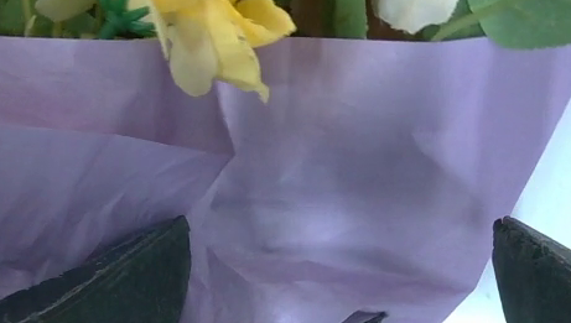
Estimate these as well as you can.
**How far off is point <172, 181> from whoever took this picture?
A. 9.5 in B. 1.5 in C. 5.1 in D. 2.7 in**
C. 5.1 in

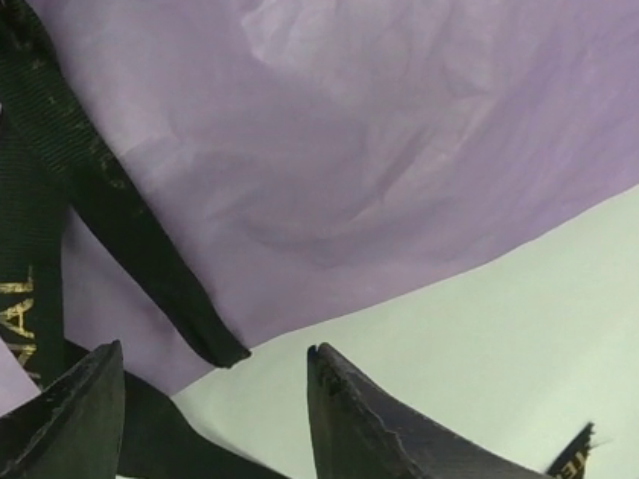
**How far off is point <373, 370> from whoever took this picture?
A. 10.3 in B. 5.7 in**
A. 10.3 in

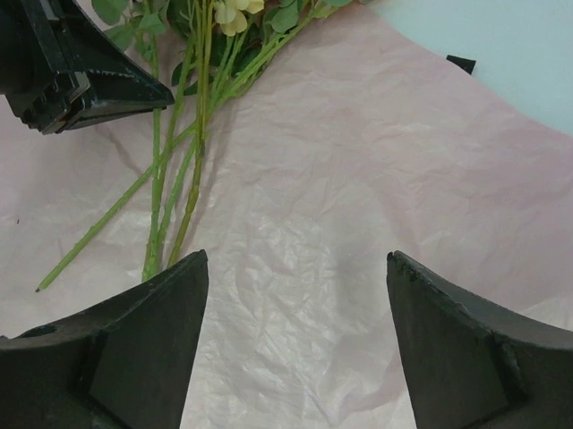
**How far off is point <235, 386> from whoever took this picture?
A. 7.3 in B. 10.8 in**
B. 10.8 in

